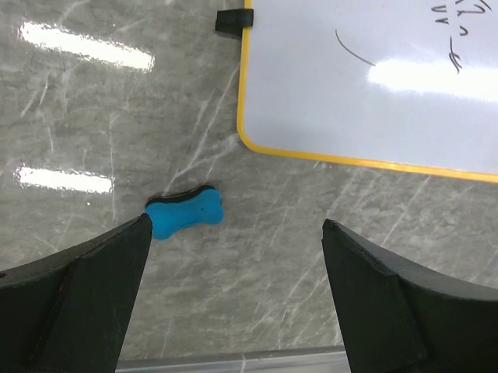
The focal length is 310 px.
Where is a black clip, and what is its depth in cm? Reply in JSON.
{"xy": [230, 21], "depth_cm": 24.6}
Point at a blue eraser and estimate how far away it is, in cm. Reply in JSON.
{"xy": [175, 213], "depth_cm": 28.4}
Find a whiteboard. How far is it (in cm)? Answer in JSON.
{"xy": [386, 83], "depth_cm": 22.7}
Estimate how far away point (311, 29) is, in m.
0.23
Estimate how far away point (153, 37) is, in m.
0.26
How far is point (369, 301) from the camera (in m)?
0.09
